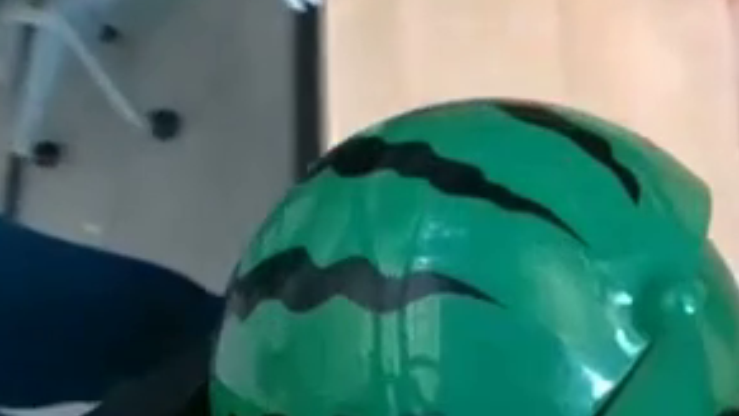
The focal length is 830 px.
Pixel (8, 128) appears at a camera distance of 2127 mm.
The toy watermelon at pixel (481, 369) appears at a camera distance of 65 mm.
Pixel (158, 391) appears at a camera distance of 88 mm.
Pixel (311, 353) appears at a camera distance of 69 mm.
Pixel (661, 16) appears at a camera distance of 367 mm.
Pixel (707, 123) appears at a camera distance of 344 mm.
